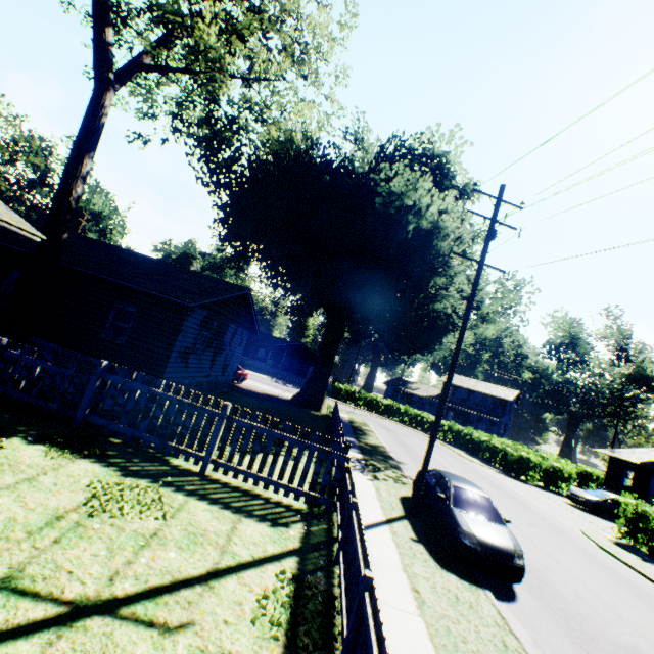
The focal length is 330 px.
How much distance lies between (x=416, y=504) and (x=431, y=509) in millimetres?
599

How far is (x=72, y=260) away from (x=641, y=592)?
23891 mm

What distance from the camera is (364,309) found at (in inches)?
1003

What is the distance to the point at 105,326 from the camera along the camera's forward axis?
13922mm

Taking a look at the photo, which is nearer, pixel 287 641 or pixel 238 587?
pixel 287 641

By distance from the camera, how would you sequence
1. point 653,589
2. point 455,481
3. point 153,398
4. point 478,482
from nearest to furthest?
1. point 153,398
2. point 455,481
3. point 653,589
4. point 478,482

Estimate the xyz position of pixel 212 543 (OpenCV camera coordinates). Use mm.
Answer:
(-2119, 3984, 6027)

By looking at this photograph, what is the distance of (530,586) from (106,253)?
21.2 m

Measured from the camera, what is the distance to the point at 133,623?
13.1 ft

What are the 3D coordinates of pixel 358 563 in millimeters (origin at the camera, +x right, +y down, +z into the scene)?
(476, 3614, 4996)

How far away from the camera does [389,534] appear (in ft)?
28.1

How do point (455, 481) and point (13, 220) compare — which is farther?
point (455, 481)

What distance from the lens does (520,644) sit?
5879 millimetres

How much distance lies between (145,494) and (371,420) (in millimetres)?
29766

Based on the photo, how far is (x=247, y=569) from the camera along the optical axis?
5637 millimetres

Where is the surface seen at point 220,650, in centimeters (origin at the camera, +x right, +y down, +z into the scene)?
(-132, 399, 404)

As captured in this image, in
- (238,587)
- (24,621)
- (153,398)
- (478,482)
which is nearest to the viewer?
(24,621)

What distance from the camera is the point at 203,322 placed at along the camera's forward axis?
1581cm

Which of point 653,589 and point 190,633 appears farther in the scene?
point 653,589

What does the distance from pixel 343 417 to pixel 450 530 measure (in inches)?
820

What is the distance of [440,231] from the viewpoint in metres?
21.5

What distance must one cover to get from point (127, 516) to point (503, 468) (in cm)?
3165

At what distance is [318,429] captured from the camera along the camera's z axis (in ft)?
66.1
